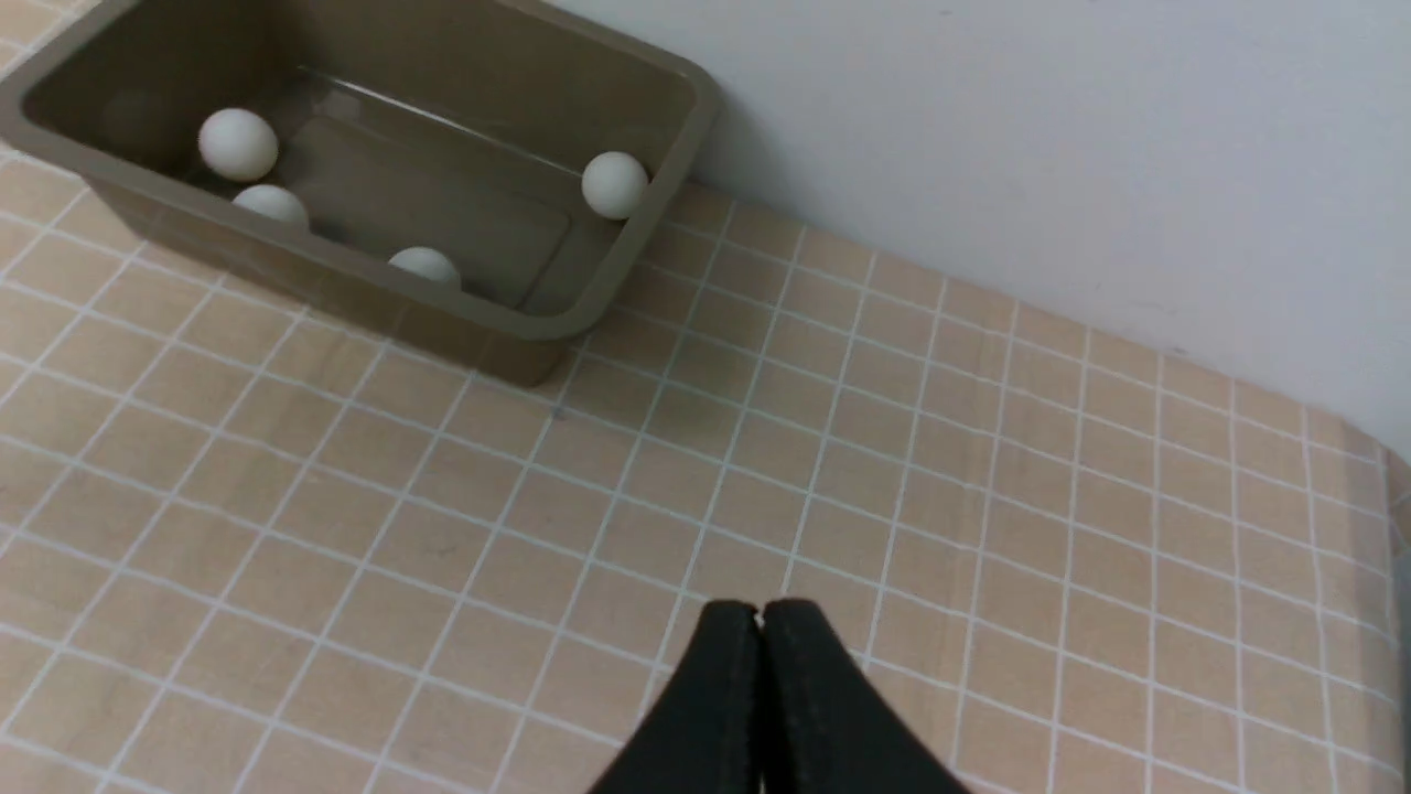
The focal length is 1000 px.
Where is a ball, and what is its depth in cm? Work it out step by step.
Pixel: (237, 141)
Opposite edges: (222, 176), (253, 114)
Span in the image = sqrt((253 - 222)^2 + (176 - 114)^2) = 69 px
True span: about 3.8 cm
Depth = focal length * true span / span in the image = 1000 * 3.8 / 69 = 55.1 cm
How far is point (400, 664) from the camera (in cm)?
44.2
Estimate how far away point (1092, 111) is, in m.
0.531
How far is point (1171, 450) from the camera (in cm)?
59.5
